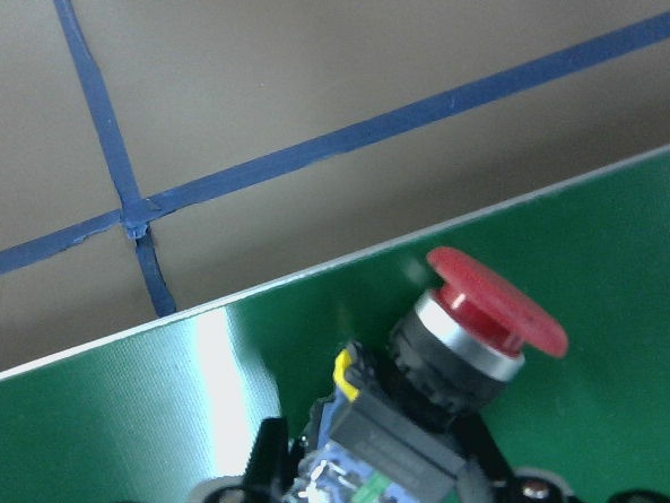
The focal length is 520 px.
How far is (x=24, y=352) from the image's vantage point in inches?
9.52

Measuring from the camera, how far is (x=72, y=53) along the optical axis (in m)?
0.232

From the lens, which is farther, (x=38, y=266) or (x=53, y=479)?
(x=38, y=266)

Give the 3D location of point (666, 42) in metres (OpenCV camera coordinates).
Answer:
(0.132, -0.083, 0.210)

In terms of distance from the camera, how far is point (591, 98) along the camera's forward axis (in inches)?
8.42

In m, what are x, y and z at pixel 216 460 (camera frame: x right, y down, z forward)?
(-0.037, 0.065, 0.162)

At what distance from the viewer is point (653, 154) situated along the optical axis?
0.146 meters

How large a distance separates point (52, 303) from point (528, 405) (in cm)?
20.6

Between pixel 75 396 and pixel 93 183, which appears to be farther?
pixel 93 183

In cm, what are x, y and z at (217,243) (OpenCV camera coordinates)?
(-5.2, -0.3, 23.1)

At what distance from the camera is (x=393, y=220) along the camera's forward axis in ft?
0.735

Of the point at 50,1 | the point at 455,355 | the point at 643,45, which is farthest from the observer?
the point at 50,1

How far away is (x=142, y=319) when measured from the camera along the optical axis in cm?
23.6

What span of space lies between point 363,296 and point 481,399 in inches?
1.70

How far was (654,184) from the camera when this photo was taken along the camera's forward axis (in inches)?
5.77

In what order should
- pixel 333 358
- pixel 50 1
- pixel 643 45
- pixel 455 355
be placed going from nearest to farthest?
pixel 455 355 → pixel 333 358 → pixel 643 45 → pixel 50 1

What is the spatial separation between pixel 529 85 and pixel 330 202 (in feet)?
0.310

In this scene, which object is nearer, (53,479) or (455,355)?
(455,355)

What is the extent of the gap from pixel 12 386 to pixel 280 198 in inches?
4.74

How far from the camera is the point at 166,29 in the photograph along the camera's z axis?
228 millimetres

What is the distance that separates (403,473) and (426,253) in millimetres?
59

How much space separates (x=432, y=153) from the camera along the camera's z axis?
0.221 meters

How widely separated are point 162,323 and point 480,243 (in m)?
0.098
